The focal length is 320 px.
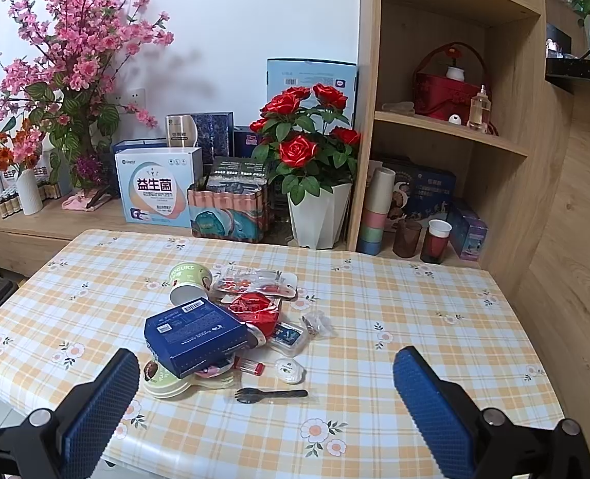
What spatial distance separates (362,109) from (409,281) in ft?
1.375

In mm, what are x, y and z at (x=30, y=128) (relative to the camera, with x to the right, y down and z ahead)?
(-1046, -483, 886)

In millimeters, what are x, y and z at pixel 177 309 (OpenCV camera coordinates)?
(-201, 120, 511)

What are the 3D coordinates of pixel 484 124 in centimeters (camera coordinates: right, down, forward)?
(50.5, -31.2, 69.1)

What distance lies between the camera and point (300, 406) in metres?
0.410

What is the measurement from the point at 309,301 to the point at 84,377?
44.4 cm

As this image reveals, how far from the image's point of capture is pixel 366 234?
0.816m

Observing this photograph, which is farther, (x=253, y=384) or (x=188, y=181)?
(x=188, y=181)

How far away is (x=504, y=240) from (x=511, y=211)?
0.080m

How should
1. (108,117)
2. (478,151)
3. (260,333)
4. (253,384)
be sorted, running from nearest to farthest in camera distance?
(253,384) → (260,333) → (478,151) → (108,117)

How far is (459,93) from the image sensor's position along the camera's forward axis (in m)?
0.735

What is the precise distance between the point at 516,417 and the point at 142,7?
5.156 ft

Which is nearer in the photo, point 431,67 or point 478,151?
point 431,67

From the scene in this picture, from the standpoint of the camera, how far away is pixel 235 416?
38.5 cm

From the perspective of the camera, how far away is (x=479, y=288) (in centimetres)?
70.5

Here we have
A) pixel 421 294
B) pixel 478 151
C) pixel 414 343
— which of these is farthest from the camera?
pixel 478 151

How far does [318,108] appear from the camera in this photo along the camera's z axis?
70.8 cm

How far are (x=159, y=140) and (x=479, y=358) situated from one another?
1.183 meters

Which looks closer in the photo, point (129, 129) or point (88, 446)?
point (88, 446)

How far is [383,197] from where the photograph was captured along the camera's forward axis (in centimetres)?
76.6

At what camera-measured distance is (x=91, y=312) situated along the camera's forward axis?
528 mm

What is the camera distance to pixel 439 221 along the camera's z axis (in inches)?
31.93

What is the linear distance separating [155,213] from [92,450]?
37.54 inches
